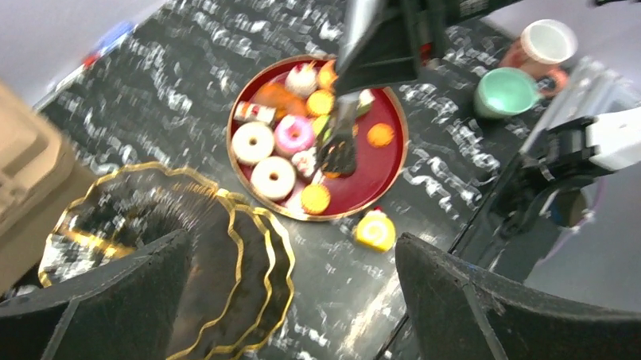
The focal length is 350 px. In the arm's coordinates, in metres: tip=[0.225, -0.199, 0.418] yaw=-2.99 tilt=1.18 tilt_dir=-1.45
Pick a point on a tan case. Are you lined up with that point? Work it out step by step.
Tan case: pixel (29, 178)
Where the gripper would land if lowered vertically: (280, 280)
Gap right in the image ≈ -0.282 m
Gap up in the image ≈ 0.102 m
Image right, in the arm's axes = (cos(yaw), sin(yaw)) = (cos(-2.99), sin(-2.99)) = (-0.989, -0.151)
Image up, in the arm's axes = (-sin(yaw), cos(yaw)) = (0.151, -0.989)
Move = gap right * image right + gap up * image up = -0.282 * (-0.989, -0.151) + 0.102 * (0.151, -0.989) = (0.294, -0.058) m
Goal = tip + move = (0.225, -0.199) + (0.294, -0.058) = (0.519, -0.257) m
Length of the move = sqrt(0.294^2 + (-0.058)^2) = 0.300 m
Lined up (within 0.02 m)? 0.300 >= 0.02, so no
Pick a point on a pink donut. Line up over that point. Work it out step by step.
Pink donut: pixel (295, 135)
Where the gripper would land if lowered vertically: (280, 280)
Gap right in the image ≈ 0.021 m
Gap up in the image ≈ 0.239 m
Image right, in the arm's axes = (cos(yaw), sin(yaw)) = (cos(-2.99), sin(-2.99)) = (-0.989, -0.151)
Image up, in the arm's axes = (-sin(yaw), cos(yaw)) = (0.151, -0.989)
Move = gap right * image right + gap up * image up = 0.021 * (-0.989, -0.151) + 0.239 * (0.151, -0.989) = (0.015, -0.240) m
Goal = tip + move = (0.225, -0.199) + (0.015, -0.240) = (0.240, -0.439) m
Length of the move = sqrt(0.015^2 + (-0.240)^2) = 0.240 m
Lined up already (within 0.02 m)? 0.240 >= 0.02, so no
